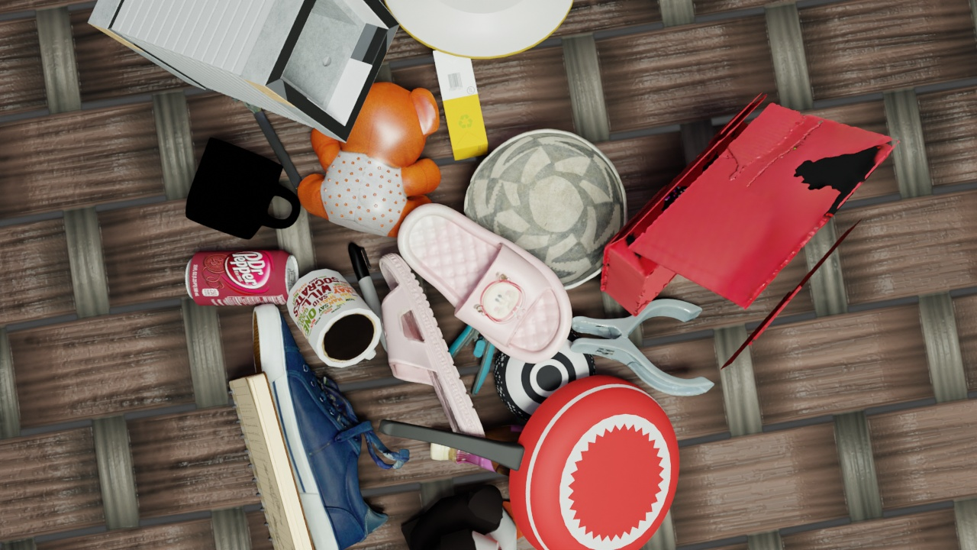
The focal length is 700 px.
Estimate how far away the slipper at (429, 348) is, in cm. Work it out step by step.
Edges: (382, 256), (459, 433)
Real size across the view ≈ 21.3 cm
Size in pixels = sqrt((459 - 382)^2 + (433 - 256)^2) = 193 px
Depth = focal length * real size / size in pixels = 700 * 21.3 / 193 = 77.3 cm
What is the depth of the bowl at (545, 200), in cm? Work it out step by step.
Edges: (471, 177), (600, 273)
Real size across the view ≈ 18.3 cm
Size in pixels = sqrt((600 - 471)^2 + (273 - 177)^2) = 161 px
Depth = focal length * real size / size in pixels = 700 * 18.3 / 161 = 79.6 cm
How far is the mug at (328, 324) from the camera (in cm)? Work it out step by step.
Edges: (309, 272), (370, 359)
Real size across the view ≈ 12.0 cm
Size in pixels = sqrt((370 - 309)^2 + (359 - 272)^2) = 106 px
Depth = focal length * real size / size in pixels = 700 * 12.0 / 106 = 79.2 cm
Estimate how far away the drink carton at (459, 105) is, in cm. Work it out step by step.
Edges: (451, 55), (472, 157)
Real size across the view ≈ 12.2 cm
Size in pixels = sqrt((472 - 451)^2 + (157 - 55)^2) = 104 px
Depth = focal length * real size / size in pixels = 700 * 12.2 / 104 = 82.1 cm
